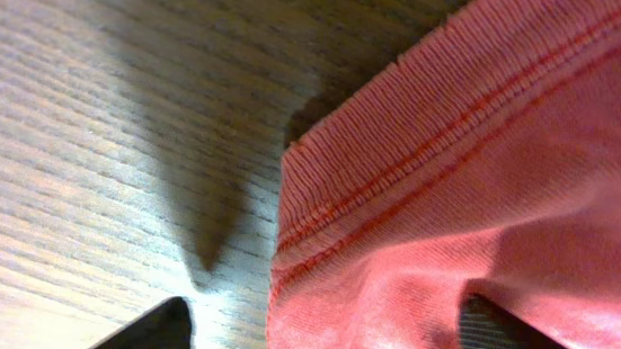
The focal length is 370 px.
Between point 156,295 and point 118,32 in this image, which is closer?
point 118,32

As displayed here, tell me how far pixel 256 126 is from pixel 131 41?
0.027 m

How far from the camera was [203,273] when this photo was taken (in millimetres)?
99

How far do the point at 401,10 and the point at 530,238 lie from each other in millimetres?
58

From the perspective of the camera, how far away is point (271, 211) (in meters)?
0.087

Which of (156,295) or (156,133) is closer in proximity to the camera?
(156,133)

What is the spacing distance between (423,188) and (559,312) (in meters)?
0.059

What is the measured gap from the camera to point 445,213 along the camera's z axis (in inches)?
2.86

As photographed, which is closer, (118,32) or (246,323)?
(118,32)

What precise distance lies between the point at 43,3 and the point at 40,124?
0.025 m

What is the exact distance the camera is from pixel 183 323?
0.092m

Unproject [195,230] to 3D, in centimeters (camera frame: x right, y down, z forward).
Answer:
(-2.8, 1.4, 9.1)

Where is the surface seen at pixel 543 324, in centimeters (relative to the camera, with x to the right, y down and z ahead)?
(6.4, 4.1, 9.6)

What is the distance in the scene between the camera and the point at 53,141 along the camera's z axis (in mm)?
80

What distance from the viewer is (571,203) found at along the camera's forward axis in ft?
0.234

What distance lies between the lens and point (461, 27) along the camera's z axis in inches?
2.41

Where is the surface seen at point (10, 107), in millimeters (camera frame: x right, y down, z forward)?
(-61, -14, 77)

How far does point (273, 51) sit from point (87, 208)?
0.060 meters

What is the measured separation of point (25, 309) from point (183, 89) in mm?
92

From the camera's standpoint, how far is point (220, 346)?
0.116 meters

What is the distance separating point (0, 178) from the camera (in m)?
0.086
